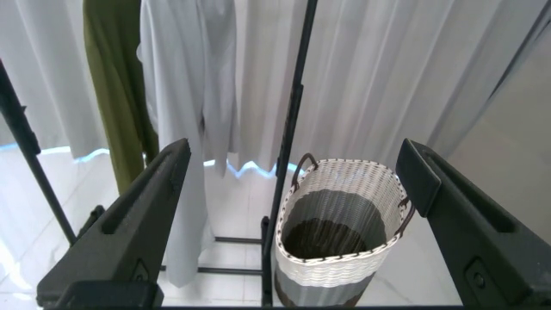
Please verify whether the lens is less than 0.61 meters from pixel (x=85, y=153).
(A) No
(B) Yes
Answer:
(A) No
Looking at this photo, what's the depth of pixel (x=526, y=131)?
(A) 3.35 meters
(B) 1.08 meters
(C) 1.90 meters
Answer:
(B) 1.08 meters
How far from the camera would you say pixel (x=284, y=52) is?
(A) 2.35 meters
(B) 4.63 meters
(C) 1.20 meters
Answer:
(C) 1.20 meters
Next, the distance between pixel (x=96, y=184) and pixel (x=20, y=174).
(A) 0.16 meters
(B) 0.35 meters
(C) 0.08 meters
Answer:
(B) 0.35 meters
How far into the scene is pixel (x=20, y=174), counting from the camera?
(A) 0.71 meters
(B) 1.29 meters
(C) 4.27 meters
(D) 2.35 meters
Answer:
(B) 1.29 meters
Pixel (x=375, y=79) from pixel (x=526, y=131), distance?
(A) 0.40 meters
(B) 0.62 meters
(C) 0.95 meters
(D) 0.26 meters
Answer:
(B) 0.62 meters
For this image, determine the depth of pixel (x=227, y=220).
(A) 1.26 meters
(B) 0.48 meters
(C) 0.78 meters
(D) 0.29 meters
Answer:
(A) 1.26 meters
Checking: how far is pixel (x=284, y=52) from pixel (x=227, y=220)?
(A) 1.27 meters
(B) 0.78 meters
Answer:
(B) 0.78 meters
